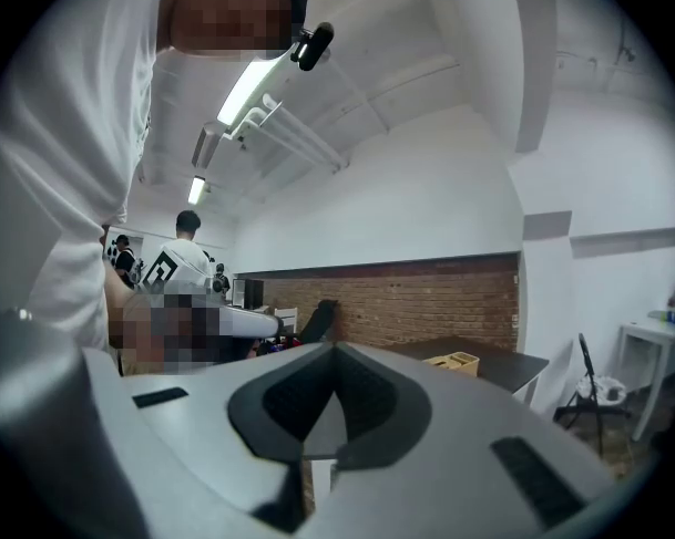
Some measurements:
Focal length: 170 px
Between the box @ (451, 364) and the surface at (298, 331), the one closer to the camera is the box @ (451, 364).
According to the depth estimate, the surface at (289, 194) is 9ft from the camera.
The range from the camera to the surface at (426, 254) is 4ft.
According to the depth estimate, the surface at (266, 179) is 9ft from the camera.
